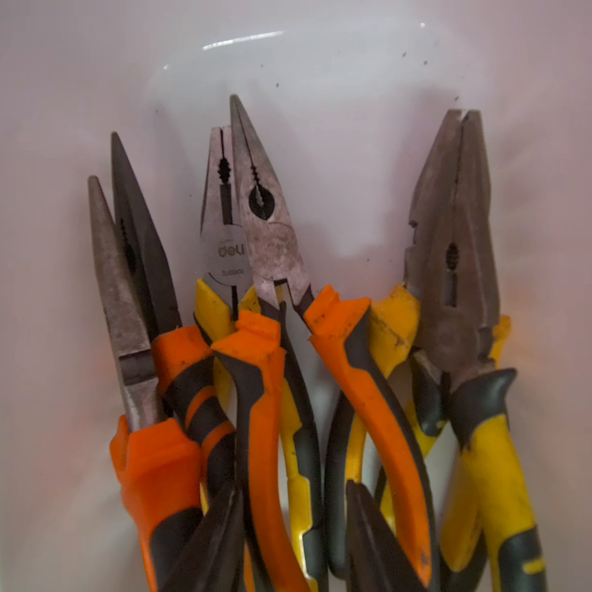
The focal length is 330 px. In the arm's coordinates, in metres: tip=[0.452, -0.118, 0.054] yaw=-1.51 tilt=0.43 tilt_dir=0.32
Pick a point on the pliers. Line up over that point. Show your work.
Pliers: at (162, 459)
Going straight down, the gripper lands at: (309, 465)
Error right in the image ≈ -0.035 m
Error up in the image ≈ 0.014 m
Image right, in the arm's axes = (cos(yaw), sin(yaw)) = (cos(-1.51), sin(-1.51)) = (0.061, -0.998)
Image up, in the arm's axes = (-sin(yaw), cos(yaw)) = (0.998, 0.061)
Move = error right * image right + error up * image up = -0.035 * (0.061, -0.998) + 0.014 * (0.998, 0.061) = (0.012, 0.036) m
Target = tip + move = (0.452, -0.118) + (0.012, 0.036) = (0.464, -0.082) m
Distance to move = sqrt(0.012^2 + 0.036^2) = 0.038 m
Lined up before the move (within 0.02 m)? 0.038 >= 0.02, so no
